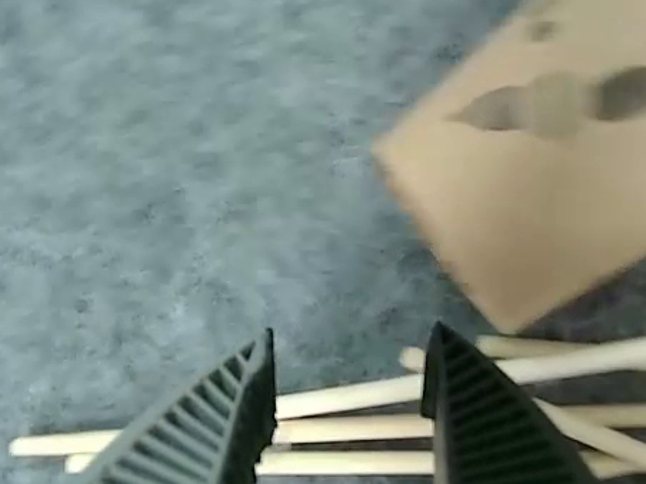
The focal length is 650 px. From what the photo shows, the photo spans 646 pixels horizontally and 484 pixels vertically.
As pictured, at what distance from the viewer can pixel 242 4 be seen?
0.496 feet

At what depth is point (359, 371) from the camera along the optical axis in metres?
0.154

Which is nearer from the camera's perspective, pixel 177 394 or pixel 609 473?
pixel 177 394

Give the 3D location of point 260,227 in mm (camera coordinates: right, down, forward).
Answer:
(-15, -3, 153)

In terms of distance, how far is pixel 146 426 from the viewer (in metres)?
0.100

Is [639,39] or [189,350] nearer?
[639,39]

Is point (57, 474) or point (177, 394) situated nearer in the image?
point (177, 394)

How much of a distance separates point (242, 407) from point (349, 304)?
53mm

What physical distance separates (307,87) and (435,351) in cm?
6.8

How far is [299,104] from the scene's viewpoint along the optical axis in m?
0.152

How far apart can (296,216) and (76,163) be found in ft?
0.170

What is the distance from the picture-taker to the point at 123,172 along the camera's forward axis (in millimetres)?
152

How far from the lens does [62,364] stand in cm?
15.3

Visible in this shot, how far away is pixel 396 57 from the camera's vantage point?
0.152 m

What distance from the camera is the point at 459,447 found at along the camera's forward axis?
9.6 cm

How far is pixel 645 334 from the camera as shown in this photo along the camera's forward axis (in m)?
0.156

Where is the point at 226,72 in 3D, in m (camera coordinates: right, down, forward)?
(-0.022, -0.039, 0.152)

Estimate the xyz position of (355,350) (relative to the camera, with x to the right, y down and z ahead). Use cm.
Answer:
(0.8, 2.6, 15.4)

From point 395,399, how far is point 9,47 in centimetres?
11.8

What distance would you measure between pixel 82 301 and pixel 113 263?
1.2 centimetres

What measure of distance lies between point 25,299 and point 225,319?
46 millimetres
